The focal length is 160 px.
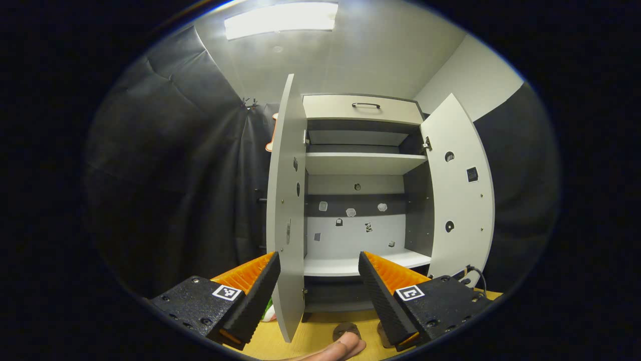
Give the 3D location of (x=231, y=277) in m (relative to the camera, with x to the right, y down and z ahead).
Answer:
(-0.066, 0.079, 0.086)

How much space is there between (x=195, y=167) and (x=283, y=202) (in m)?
0.524

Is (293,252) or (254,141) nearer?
(293,252)

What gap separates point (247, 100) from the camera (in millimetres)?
891

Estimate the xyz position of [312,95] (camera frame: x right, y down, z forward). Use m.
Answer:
(-0.034, -0.436, 0.601)

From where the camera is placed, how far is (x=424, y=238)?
1.654ft

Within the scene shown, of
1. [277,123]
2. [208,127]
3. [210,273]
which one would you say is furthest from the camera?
[208,127]

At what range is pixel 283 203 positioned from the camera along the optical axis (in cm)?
27.4

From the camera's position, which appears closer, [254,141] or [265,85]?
[254,141]

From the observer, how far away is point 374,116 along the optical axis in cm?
55.9

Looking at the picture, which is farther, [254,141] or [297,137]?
[254,141]

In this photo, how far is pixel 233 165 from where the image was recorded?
0.777 metres

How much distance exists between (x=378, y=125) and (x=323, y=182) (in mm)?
389

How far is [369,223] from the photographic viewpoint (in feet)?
2.346

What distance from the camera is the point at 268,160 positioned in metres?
0.875

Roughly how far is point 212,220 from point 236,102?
2.593 ft

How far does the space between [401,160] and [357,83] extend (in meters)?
1.802

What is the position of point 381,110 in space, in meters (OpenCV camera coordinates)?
(0.255, -0.341, 0.564)

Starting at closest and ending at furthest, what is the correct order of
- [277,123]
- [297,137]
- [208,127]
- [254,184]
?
1. [277,123]
2. [297,137]
3. [208,127]
4. [254,184]

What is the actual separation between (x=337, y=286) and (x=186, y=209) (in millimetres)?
735

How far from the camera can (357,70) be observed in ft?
4.844

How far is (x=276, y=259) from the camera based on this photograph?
140mm

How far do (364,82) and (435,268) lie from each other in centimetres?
224.9
